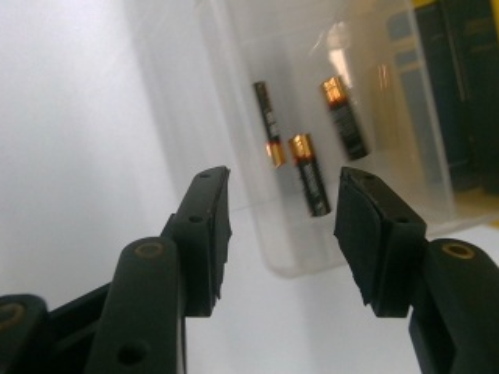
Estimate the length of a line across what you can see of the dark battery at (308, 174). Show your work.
Real size ≈ 5.4 cm
Endpoints: (297, 134), (321, 215)
Size in the image = √((321 − 297)² + (215 − 134)²) = 84 px
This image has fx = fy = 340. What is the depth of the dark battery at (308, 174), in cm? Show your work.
Depth = focal length × real size ÷ size in the image = 340 × 5.4 ÷ 84 = 21.9 cm
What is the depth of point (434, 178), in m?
0.210
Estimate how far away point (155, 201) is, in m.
0.228
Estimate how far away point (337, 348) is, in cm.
24.9
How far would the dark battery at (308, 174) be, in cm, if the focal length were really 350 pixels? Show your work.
Depth = focal length × real size ÷ size in the image = 350 × 5.4 ÷ 84 = 22.5 cm
